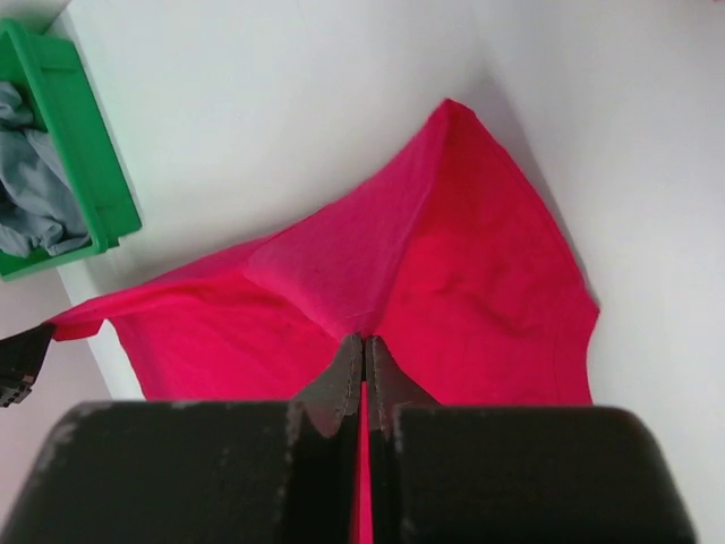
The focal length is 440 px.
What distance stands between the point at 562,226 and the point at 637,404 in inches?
4.73

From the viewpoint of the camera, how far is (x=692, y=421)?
25.8 centimetres

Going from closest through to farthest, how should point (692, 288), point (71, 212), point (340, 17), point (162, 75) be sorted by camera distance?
point (692, 288) → point (340, 17) → point (162, 75) → point (71, 212)

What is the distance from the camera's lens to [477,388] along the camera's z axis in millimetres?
332

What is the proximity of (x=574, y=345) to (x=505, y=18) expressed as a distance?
207mm

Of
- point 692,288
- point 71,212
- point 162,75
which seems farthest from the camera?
point 71,212

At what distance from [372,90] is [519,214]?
0.470 feet

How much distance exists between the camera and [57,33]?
0.514 m

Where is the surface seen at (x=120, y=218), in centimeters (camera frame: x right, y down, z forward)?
(-29.0, -8.1, 50.3)

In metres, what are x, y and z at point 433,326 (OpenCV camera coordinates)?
(0.049, 0.031, 0.335)

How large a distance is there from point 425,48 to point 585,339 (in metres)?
0.218

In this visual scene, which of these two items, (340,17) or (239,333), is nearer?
(340,17)

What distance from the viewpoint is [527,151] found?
0.897 feet

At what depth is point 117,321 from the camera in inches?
24.33

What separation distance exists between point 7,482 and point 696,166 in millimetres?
949

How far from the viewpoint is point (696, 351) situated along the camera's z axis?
0.245 metres

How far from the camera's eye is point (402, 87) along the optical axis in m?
0.307

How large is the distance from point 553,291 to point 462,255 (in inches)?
2.50

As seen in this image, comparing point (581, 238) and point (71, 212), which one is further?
point (71, 212)

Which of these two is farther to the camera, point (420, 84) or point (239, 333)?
point (239, 333)

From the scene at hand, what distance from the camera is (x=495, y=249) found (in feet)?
0.961

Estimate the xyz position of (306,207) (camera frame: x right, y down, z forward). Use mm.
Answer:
(-56, -70, 389)

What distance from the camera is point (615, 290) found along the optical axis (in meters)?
0.265
